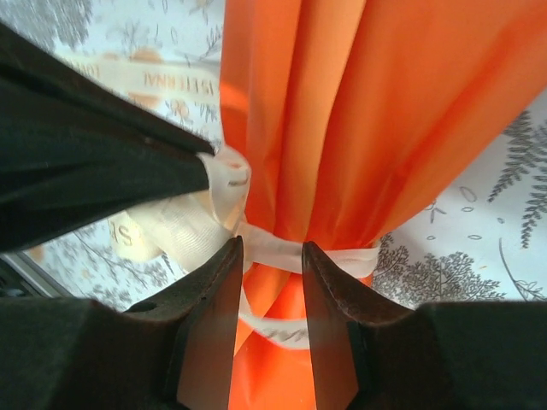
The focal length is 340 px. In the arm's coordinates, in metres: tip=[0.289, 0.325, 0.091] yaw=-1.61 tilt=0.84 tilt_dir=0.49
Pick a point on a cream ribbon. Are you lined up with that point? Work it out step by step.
Cream ribbon: at (186, 226)
Going straight down, the gripper lands at: (278, 243)
Error right in the picture ≈ -0.018 m
Error up in the picture ≈ 0.014 m
Picture right, in the arm's axes = (cos(yaw), sin(yaw)) = (cos(-1.61), sin(-1.61)) = (-0.039, -0.999)
Picture up, in the arm's axes = (-sin(yaw), cos(yaw)) = (0.999, -0.039)
Move = error right × picture right + error up × picture up = -0.018 × (-0.039, -0.999) + 0.014 × (0.999, -0.039) = (0.015, 0.017) m
Goal = tip + move = (0.289, 0.325) + (0.015, 0.017) = (0.304, 0.342) m
Length of the move = √(0.015² + 0.017²) = 0.023 m
Lined up (within 0.02 m)? 0.023 ≥ 0.02, so no
